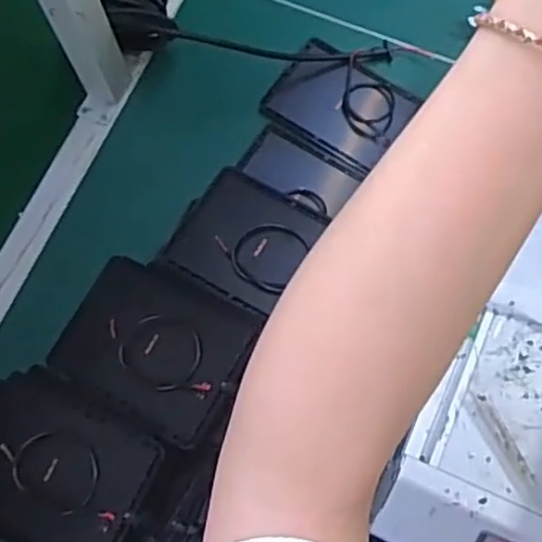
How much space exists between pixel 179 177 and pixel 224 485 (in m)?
0.635

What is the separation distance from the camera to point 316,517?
24.1 centimetres

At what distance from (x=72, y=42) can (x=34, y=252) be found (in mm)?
237

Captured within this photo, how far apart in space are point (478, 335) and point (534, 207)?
0.373 metres

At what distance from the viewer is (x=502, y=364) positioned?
56.8 centimetres

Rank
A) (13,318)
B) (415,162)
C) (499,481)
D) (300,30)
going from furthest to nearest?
(300,30) > (13,318) > (499,481) > (415,162)

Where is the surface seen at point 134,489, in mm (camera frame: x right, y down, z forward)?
(-111, 179, 584)

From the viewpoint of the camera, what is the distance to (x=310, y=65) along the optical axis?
871 mm

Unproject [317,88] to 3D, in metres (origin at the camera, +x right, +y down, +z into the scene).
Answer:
(0.057, -0.224, 0.862)

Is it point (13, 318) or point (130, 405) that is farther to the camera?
point (13, 318)

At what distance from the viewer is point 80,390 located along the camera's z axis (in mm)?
623

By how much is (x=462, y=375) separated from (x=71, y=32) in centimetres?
53.8

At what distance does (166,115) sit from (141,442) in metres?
0.424

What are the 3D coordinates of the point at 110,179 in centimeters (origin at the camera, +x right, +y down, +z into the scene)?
(-18.9, -10.8, 84.2)

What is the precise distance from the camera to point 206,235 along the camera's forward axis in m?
0.675

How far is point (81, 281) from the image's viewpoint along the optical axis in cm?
81.0

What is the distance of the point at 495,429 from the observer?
547 mm

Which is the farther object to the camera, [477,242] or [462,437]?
[462,437]

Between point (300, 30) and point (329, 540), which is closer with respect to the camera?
point (329, 540)

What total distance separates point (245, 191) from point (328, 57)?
0.907ft

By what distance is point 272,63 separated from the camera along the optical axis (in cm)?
87.2

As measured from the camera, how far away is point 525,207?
0.223 meters

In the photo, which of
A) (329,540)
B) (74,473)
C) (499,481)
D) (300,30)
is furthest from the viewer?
(300,30)
